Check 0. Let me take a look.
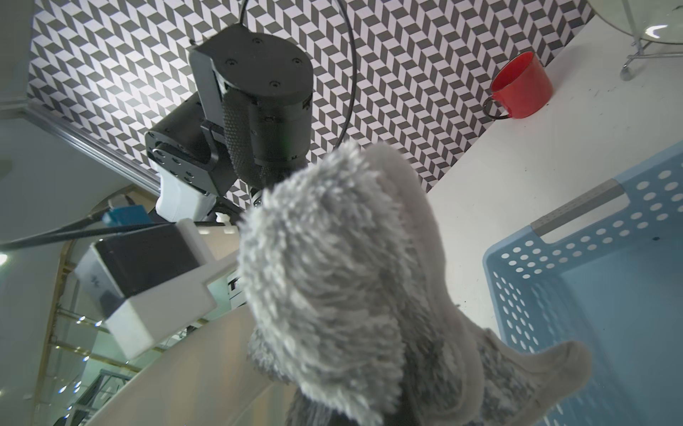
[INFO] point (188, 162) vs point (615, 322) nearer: Point (188, 162).
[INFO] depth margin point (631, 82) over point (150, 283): 236 millimetres.
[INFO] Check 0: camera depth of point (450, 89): 601 millimetres.
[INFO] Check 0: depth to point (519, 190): 412 millimetres.
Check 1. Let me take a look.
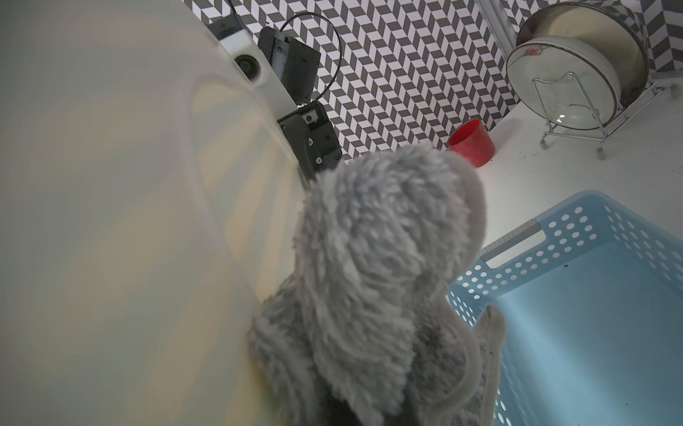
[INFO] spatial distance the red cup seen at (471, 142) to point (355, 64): 342 millimetres.
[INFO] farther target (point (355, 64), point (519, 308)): Point (355, 64).
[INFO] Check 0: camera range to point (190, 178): 222 millimetres.
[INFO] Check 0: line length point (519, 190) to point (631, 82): 190 millimetres.
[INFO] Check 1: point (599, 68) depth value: 297 millimetres.
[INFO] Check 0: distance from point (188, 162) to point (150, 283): 129 millimetres.
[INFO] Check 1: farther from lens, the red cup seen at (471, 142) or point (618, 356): The red cup seen at (471, 142).
